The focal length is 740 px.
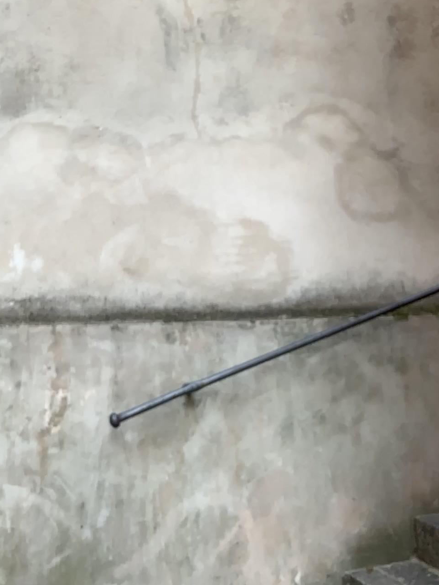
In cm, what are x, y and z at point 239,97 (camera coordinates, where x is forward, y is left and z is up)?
(308, -8, 83)

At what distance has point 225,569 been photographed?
2.71 m

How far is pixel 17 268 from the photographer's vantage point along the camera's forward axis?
2.73 metres

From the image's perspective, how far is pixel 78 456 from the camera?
2.65 m

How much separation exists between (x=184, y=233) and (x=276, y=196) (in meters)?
0.43

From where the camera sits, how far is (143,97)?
297 centimetres

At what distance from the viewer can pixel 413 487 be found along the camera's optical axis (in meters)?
2.95

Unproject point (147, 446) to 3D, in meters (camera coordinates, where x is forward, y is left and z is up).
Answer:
(2.72, 0.26, -0.56)

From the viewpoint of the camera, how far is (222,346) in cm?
284

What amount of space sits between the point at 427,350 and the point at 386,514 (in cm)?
67

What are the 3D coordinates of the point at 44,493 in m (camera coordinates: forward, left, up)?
(2.60, 0.61, -0.70)

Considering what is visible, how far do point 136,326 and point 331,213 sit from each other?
3.18 ft

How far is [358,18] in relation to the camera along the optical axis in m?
3.26

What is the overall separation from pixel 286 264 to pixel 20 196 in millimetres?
1089

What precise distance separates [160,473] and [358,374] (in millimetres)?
870

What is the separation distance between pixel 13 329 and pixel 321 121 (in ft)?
5.11

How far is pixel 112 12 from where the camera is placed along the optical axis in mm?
2968

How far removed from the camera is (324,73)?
3.19 m
